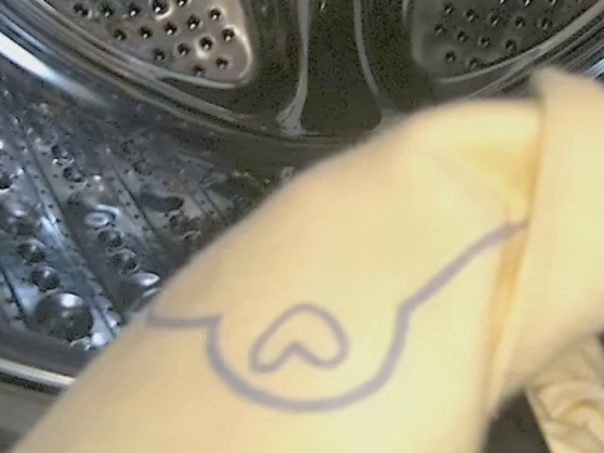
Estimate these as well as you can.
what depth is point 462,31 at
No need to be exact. 45 centimetres.
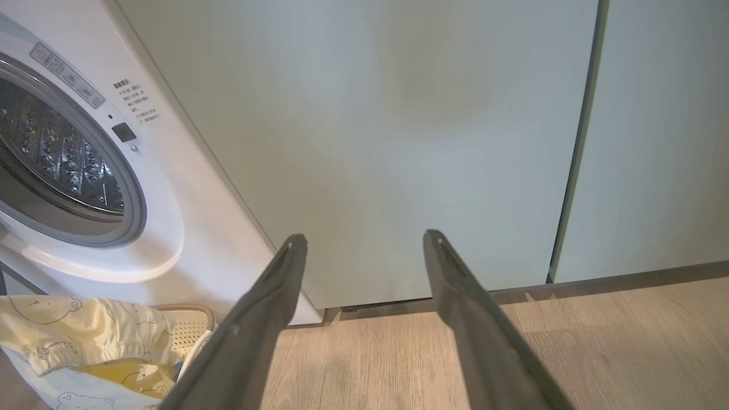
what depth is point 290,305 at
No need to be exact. 9 centimetres.
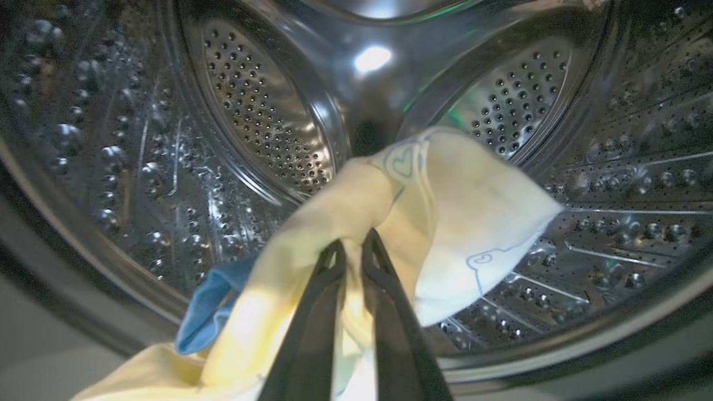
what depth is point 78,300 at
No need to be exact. 14 centimetres.
